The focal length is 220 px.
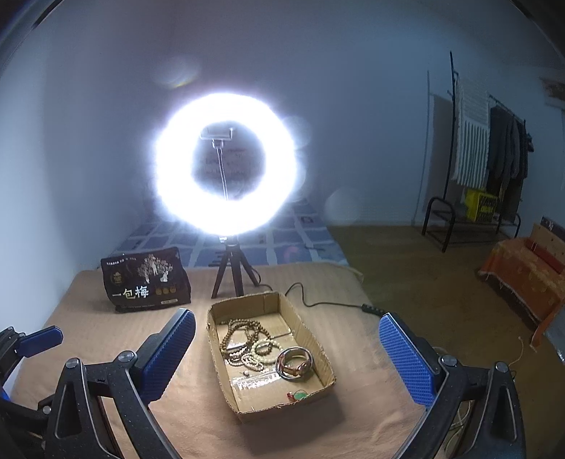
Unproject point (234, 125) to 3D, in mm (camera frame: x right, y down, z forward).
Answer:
(-86, -187, 364)

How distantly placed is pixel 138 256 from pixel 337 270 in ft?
1.904

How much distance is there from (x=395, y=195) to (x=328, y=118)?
0.915 m

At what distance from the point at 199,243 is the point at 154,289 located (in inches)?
15.49

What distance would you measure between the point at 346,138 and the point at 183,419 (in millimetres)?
1838

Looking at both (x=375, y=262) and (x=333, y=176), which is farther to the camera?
(x=333, y=176)

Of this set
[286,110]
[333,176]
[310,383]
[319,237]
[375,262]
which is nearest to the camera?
[310,383]

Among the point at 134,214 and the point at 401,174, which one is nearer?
the point at 134,214

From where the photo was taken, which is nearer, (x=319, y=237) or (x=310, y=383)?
(x=310, y=383)

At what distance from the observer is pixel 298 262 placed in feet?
2.382

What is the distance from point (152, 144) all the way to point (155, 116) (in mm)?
204

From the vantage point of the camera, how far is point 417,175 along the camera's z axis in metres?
1.762

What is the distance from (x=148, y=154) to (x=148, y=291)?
1.029m

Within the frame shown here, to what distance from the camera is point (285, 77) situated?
1.375 meters

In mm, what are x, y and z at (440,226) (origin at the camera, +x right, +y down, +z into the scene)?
(1675, -68, 1925)

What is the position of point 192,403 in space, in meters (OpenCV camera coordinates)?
(-0.161, 0.299, 0.275)

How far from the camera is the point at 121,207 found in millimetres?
907

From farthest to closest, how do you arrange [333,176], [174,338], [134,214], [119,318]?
[333,176] → [134,214] → [119,318] → [174,338]

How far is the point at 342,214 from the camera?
6.097ft

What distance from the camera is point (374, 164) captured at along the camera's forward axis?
5.589 ft

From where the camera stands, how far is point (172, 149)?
0.380 m

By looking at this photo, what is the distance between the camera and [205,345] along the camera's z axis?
407 mm

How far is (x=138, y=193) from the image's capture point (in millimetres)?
1064
